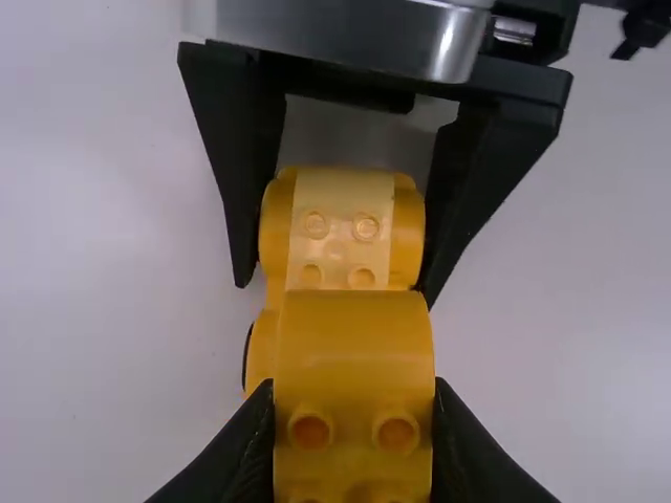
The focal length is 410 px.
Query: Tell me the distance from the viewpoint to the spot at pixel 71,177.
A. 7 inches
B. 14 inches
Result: A
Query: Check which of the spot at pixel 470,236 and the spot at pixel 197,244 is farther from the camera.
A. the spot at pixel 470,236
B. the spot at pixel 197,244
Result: B
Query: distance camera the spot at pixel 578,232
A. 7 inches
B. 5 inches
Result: A
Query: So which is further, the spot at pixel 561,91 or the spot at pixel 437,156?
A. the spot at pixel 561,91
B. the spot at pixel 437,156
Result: B
